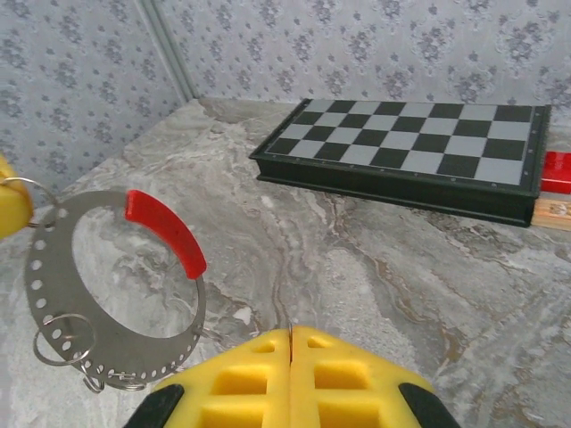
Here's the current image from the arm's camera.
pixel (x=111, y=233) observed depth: 21 in
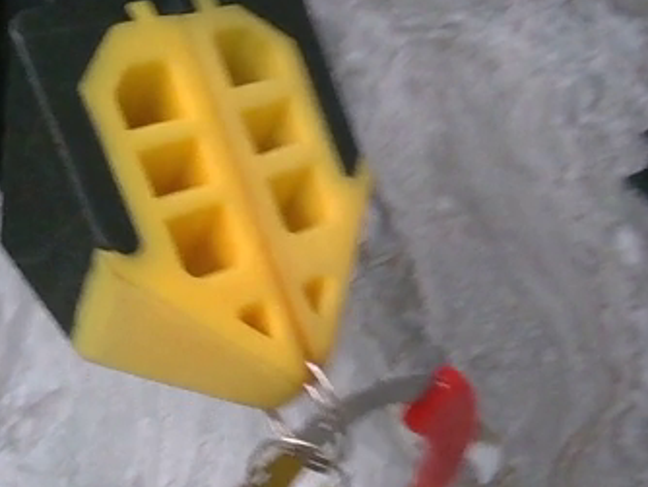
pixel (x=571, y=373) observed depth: 16 in
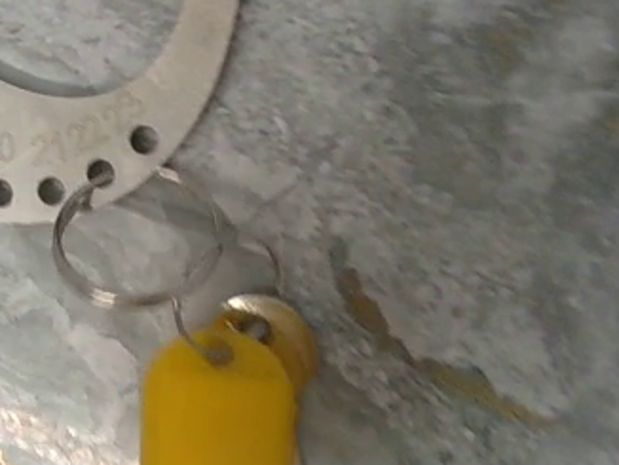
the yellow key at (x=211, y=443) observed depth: 4 in
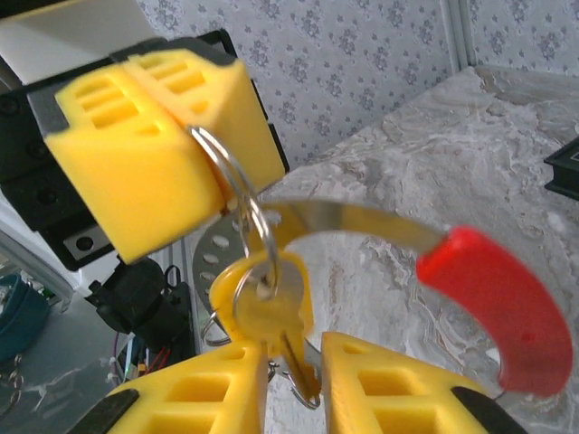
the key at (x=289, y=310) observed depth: 3 in
